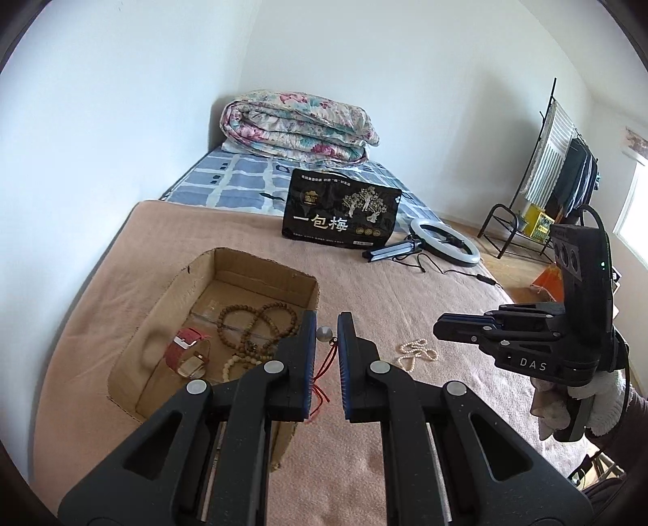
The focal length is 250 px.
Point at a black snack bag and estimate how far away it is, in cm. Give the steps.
Location: (329, 208)
Endpoints: (335, 245), (347, 177)
Size in the image = √((347 - 335)² + (245 - 177)²) = 69 px
Actual size ≈ 14.7 cm
Depth = focal length · actual size / size in the image = 250 · 14.7 / 69 = 53.3 cm
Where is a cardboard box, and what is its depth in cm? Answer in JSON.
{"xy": [221, 278], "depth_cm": 36.3}
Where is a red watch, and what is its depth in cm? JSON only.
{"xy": [190, 362], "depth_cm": 23.2}
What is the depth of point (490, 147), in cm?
166.0
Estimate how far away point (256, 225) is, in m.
0.527
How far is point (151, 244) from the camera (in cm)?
38.2
